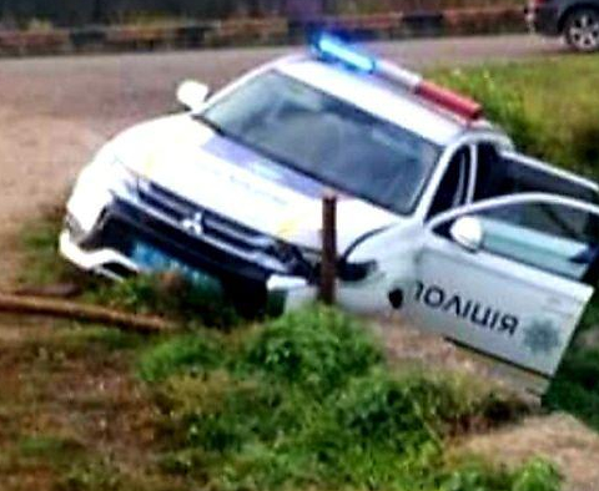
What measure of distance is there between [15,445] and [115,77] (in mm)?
13895

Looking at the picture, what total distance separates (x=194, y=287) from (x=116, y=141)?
1975 mm

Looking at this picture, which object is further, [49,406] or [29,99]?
[29,99]

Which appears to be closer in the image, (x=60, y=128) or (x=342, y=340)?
(x=342, y=340)

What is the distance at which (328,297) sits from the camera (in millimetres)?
11135

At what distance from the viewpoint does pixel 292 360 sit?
1015cm

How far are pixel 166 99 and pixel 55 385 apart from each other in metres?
11.0

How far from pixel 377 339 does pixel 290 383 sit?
0.64 m

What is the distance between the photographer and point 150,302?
11.4 meters

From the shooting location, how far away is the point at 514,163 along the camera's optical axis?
1347 cm

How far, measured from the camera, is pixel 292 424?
947cm

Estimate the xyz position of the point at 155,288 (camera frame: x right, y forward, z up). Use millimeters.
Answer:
(-797, 11371, -237)

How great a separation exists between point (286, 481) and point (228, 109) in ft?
15.9

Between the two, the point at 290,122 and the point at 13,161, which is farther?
the point at 13,161

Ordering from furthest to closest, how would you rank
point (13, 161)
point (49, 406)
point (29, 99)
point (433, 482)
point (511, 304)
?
1. point (29, 99)
2. point (13, 161)
3. point (511, 304)
4. point (49, 406)
5. point (433, 482)

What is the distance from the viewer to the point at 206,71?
23606mm

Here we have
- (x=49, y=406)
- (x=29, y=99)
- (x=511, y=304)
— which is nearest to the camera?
(x=49, y=406)

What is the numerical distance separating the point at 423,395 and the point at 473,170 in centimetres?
365

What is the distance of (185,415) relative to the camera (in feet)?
31.4

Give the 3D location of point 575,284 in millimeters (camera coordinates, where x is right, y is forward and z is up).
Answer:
(1606, 11821, -230)

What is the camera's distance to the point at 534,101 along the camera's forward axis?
63.4ft

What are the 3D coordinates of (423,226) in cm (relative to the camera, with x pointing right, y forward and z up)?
(72, 1186, 11)

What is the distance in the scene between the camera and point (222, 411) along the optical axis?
9595mm
